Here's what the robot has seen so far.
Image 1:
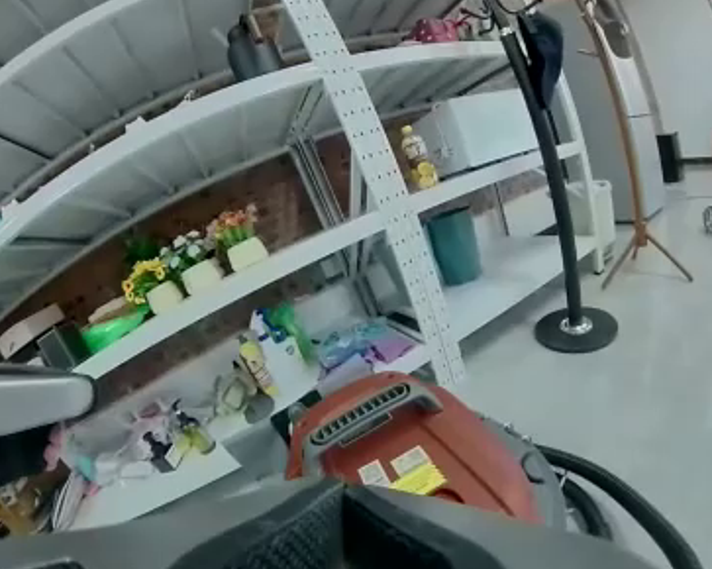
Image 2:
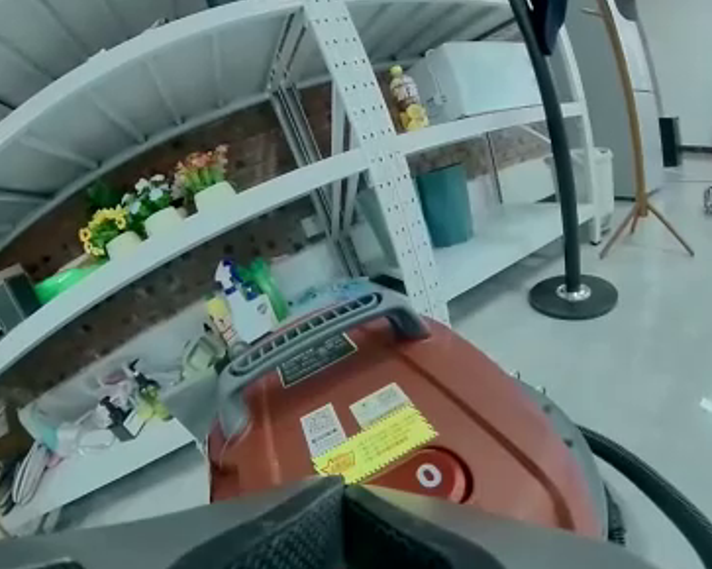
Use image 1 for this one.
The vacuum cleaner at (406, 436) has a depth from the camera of 25.4 centimeters.
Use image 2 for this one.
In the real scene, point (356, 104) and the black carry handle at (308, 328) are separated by 66.0 centimeters, point to point.
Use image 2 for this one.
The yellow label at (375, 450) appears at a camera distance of 13.0 centimeters.
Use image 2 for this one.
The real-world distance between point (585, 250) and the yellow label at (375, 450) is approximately 145.2 centimeters.
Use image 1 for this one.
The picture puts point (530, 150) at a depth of 105.8 centimeters.
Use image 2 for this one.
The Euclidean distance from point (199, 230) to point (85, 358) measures 107.3 centimeters.
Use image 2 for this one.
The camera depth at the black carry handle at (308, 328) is 17.7 centimeters.
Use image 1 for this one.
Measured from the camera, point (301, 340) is 111.4 centimeters away.
